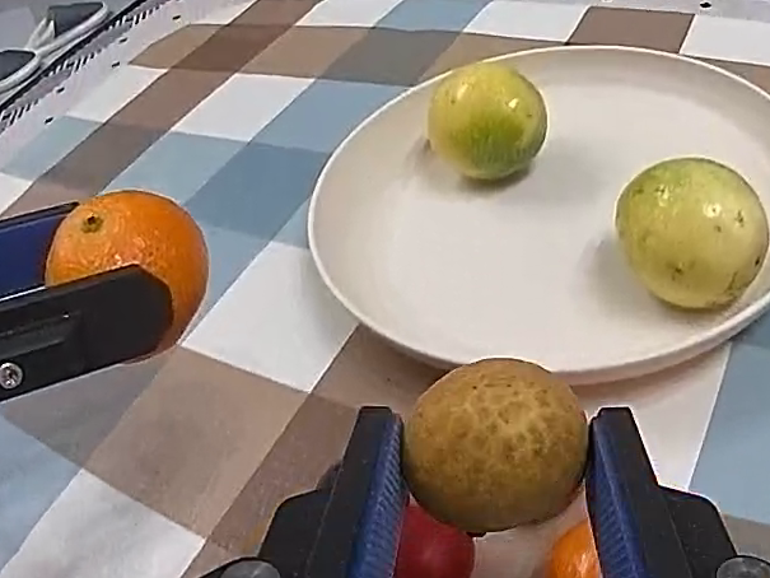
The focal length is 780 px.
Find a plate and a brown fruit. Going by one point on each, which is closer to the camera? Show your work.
Plate: pixel (458, 271), depth ≈ 29.6 cm
Brown fruit: pixel (494, 443), depth ≈ 10.8 cm
Depths: 10.8 < 29.6
Answer: brown fruit
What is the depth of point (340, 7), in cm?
51.6
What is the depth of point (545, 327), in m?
0.268
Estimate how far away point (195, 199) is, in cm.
36.6
